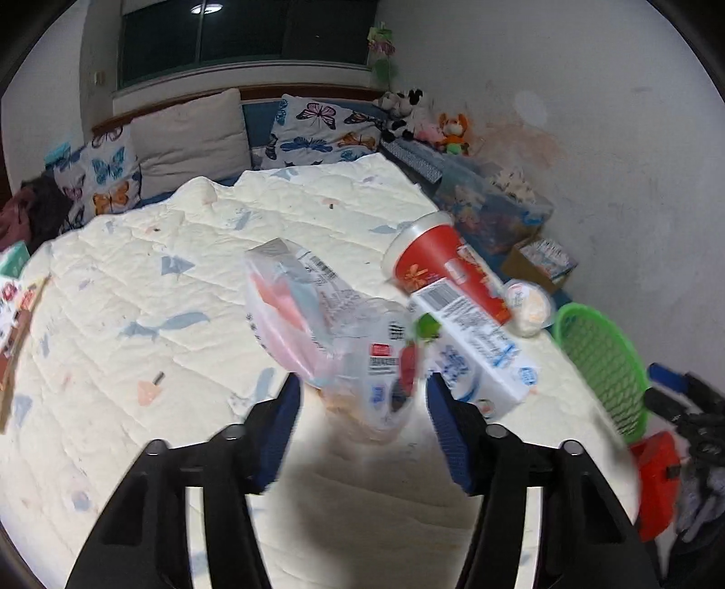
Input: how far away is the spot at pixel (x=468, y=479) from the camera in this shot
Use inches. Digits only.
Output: 2.4
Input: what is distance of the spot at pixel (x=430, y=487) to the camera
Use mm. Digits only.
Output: 162
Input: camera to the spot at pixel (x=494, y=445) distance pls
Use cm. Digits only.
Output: 6.6
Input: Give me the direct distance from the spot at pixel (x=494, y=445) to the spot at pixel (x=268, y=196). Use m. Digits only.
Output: 0.424
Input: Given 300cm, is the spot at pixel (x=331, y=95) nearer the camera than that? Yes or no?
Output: yes
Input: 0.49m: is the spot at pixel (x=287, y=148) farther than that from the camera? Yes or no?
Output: yes
